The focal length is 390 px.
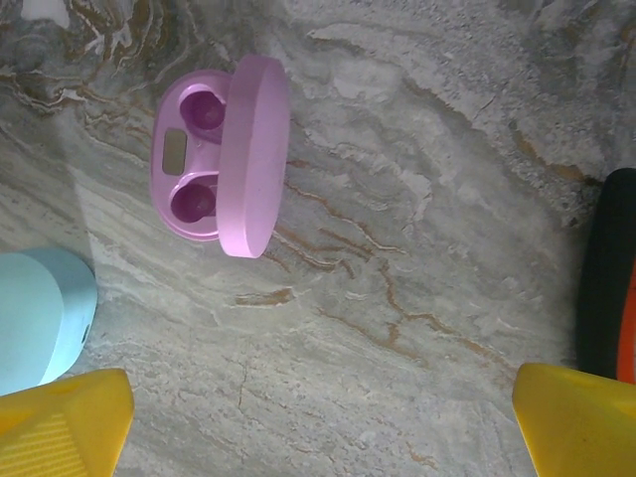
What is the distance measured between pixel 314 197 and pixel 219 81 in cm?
5.3

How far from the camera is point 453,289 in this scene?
14.7 centimetres

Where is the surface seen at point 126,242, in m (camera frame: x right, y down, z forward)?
(-0.081, 0.002, 0.162)

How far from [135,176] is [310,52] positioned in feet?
0.281

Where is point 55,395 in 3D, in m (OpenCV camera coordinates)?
(-0.052, 0.031, 0.076)

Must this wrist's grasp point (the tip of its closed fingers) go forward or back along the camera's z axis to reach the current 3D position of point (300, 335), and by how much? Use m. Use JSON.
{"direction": "forward", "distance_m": 0.063}

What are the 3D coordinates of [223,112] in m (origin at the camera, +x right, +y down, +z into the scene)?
(-0.034, -0.044, 0.136)

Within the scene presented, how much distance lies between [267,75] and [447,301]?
102 mm

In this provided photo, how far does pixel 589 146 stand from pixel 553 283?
5.0 centimetres

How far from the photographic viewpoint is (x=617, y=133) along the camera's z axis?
0.134 meters

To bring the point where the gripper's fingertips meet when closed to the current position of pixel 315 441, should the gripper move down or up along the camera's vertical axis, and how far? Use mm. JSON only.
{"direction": "down", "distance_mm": 49}

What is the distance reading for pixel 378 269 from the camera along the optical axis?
0.150m

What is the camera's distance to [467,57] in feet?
0.453

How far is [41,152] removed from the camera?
16.3 cm

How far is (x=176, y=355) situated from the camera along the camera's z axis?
0.164 meters

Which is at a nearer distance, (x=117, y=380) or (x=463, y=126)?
(x=117, y=380)

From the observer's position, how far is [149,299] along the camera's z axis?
0.536ft

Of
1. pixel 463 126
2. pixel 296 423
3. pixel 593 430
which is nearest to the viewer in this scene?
pixel 593 430

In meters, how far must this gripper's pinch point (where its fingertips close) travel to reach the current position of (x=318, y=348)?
0.063

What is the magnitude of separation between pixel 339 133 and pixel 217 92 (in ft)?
0.151

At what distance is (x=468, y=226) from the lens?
0.472 feet

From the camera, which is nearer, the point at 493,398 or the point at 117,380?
the point at 117,380

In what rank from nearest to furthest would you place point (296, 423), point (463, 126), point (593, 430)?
point (593, 430) < point (463, 126) < point (296, 423)

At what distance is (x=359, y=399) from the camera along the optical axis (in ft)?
0.512

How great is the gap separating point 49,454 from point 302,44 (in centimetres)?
14.1

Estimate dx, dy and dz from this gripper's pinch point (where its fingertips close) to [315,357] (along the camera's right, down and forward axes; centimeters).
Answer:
(-0.3, 1.2, 6.3)
